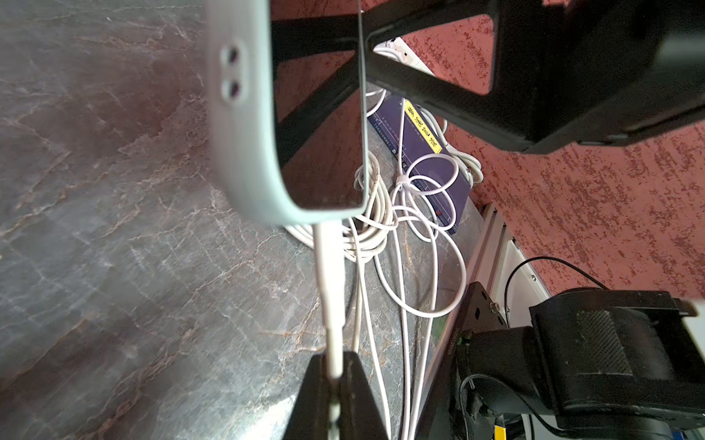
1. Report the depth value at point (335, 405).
77 millimetres
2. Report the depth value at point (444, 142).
487 millimetres
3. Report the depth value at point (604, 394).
185 millimetres
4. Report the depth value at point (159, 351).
134 millimetres
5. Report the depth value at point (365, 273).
247 millimetres
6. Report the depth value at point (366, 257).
226 millimetres
